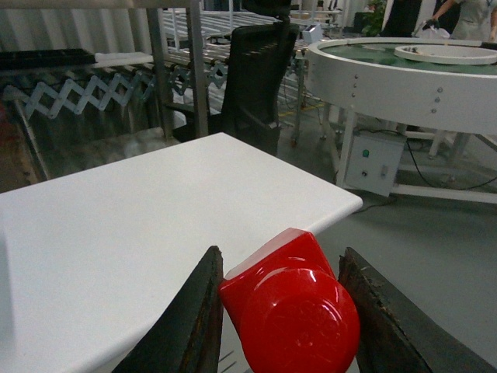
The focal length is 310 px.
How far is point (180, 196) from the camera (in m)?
0.636
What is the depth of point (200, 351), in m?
0.066
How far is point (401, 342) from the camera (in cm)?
6.4
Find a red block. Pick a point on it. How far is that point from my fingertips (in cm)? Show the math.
Where the fingertips would meet: pixel (280, 265), depth ~ 10.1 cm
Red block: pixel (291, 318), depth ~ 6.9 cm
Ahead = object depth - fingertip depth = 6.9 - 10.1 = -3.2 cm
Right of the fingertips ~ 0.0 cm
Down from the fingertips ~ 0.5 cm
Straight-line distance = sqrt(ahead**2 + right**2 + down**2) = sqrt((-3.2)**2 + 0.0**2 + 0.5**2) = 3.2 cm
